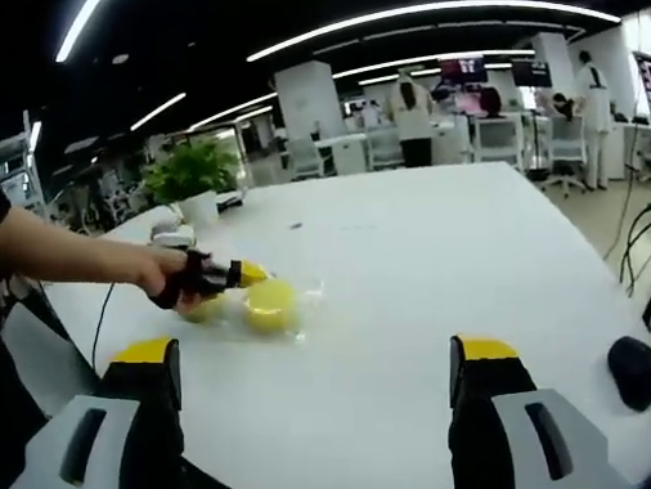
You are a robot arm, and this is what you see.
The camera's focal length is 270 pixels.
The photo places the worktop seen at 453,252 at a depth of 445 millimeters.
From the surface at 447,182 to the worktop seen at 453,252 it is 456 millimeters.
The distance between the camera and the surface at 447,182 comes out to 809 millimeters.
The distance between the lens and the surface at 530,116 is 2386 millimeters.
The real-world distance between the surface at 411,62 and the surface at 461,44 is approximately 1370 millimeters.
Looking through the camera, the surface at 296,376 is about 289 millimeters away.
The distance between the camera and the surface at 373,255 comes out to 508 millimeters.
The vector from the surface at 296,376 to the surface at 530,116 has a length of 3746 millimeters.
